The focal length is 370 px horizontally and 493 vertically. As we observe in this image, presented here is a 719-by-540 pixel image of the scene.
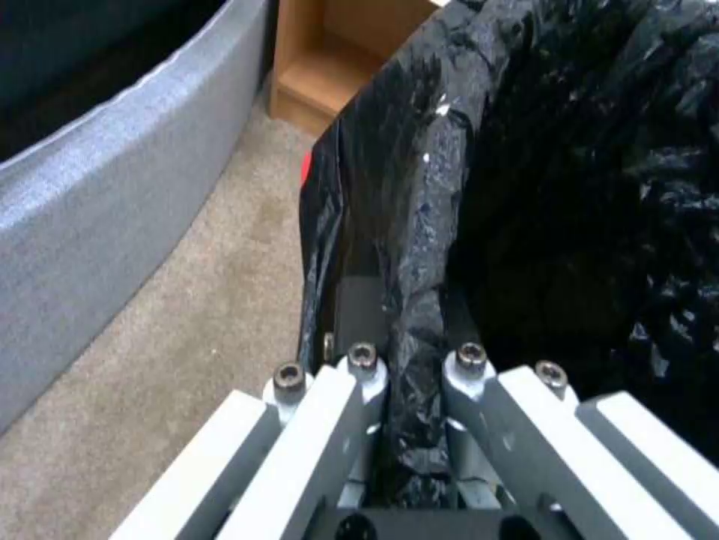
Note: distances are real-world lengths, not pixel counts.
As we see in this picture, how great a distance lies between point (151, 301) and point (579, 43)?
0.513 metres

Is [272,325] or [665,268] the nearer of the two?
[665,268]

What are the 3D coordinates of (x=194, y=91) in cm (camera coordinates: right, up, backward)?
(-22.1, 17.5, -47.8)

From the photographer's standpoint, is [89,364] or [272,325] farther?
[272,325]

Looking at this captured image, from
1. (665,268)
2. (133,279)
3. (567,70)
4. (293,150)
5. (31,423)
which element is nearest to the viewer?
(567,70)

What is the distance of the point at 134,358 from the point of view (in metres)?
0.442

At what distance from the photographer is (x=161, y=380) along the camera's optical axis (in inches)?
17.26

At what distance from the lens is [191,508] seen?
6.1 cm

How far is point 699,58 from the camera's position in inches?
5.91

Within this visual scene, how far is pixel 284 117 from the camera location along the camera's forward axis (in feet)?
2.606

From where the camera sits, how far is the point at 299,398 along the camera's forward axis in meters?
0.089

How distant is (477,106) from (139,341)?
18.78 inches

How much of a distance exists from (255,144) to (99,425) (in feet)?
1.524

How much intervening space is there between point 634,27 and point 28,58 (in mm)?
432

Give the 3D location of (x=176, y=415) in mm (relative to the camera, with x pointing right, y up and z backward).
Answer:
(-217, -127, -423)

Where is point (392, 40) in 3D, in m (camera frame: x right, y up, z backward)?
(0.076, 0.435, -0.929)

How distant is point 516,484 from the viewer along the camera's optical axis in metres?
0.077

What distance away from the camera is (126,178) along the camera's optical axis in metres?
0.397

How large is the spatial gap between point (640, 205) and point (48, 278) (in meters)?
0.472

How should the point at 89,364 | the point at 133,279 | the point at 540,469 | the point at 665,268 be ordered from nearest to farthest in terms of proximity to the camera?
the point at 540,469
the point at 665,268
the point at 89,364
the point at 133,279

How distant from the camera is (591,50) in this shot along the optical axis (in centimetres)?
15.2

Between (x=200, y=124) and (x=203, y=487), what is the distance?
1.723 feet
